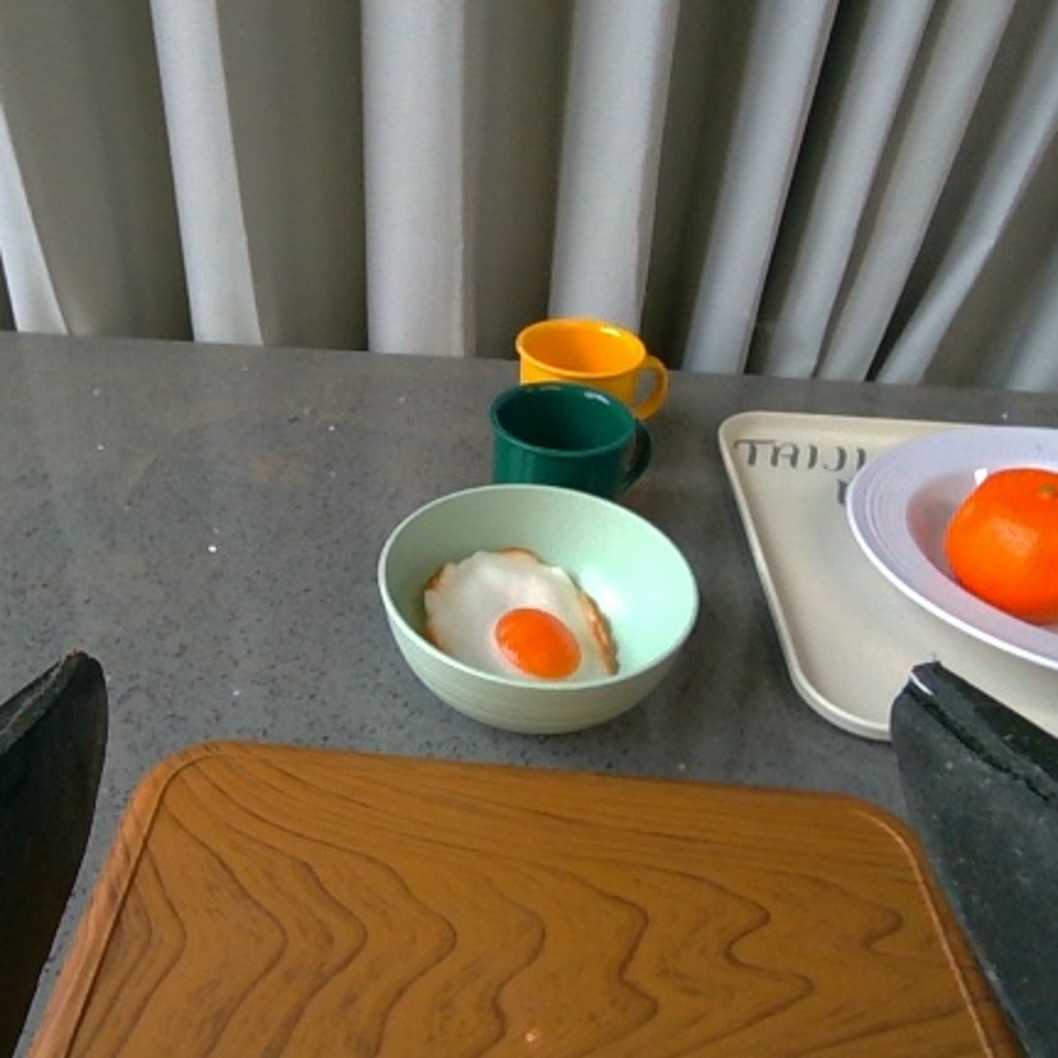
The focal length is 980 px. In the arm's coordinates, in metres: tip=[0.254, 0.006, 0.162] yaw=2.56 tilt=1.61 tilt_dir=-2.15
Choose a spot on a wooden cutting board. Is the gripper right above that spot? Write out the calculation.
Wooden cutting board: pixel (298, 899)
Spot straight below the gripper: below the image
Error right in the image ~ -0.037 m
Error up in the image ~ 0.140 m
Image right, in the arm's axes = (cos(yaw), sin(yaw)) = (cos(2.56), sin(2.56)) = (-0.836, 0.549)
Image up, in the arm's axes = (-sin(yaw), cos(yaw)) = (-0.549, -0.836)
Move = error right * image right + error up * image up = -0.037 * (-0.836, 0.549) + 0.140 * (-0.549, -0.836) = (-0.046, -0.137) m
New position = tip + move = (0.254, 0.006) + (-0.046, -0.137) = (0.208, -0.131) m
Distance to move = sqrt((-0.046)**2 + (-0.137)**2) = 0.145 m
Lined up (within 0.02 m)? 0.145 >= 0.02, so no
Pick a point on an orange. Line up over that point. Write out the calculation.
Orange: pixel (1039, 543)
Spot straight below the gripper: below the image
Error right in the image ~ 0.274 m
Error up in the image ~ 0.283 m
Image right, in the arm's axes = (cos(yaw), sin(yaw)) = (cos(2.56), sin(2.56)) = (-0.836, 0.549)
Image up, in the arm's axes = (-sin(yaw), cos(yaw)) = (-0.549, -0.836)
Move = error right * image right + error up * image up = 0.274 * (-0.836, 0.549) + 0.283 * (-0.549, -0.836) = (-0.384, -0.086) m
New position = tip + move = (0.254, 0.006) + (-0.384, -0.086) = (-0.130, -0.080) m
Distance to move = sqrt((-0.384)**2 + (-0.086)**2) = 0.394 m
Lined up before moving (within 0.02 m)? 0.394 >= 0.02, so no
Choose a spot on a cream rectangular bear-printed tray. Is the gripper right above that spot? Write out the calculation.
Cream rectangular bear-printed tray: pixel (855, 634)
Spot straight below the gripper: below the image
Error right in the image ~ 0.207 m
Error up in the image ~ 0.287 m
Image right, in the arm's axes = (cos(yaw), sin(yaw)) = (cos(2.56), sin(2.56)) = (-0.836, 0.549)
Image up, in the arm's axes = (-sin(yaw), cos(yaw)) = (-0.549, -0.836)
Move = error right * image right + error up * image up = 0.207 * (-0.836, 0.549) + 0.287 * (-0.549, -0.836) = (-0.331, -0.126) m
New position = tip + move = (0.254, 0.006) + (-0.331, -0.126) = (-0.077, -0.120) m
Distance to move = sqrt((-0.331)**2 + (-0.126)**2) = 0.354 m
Lined up (within 0.02 m)? 0.354 >= 0.02, so no
